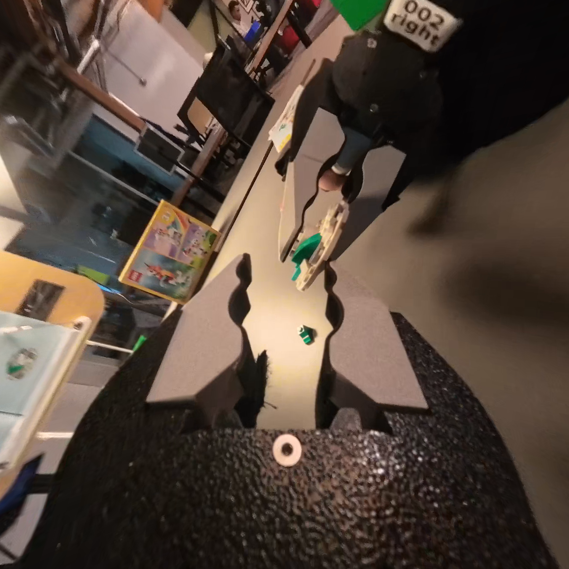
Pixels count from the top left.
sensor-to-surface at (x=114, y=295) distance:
67 centimeters
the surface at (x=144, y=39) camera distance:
470 centimeters
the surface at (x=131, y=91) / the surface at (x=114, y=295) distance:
629 centimeters
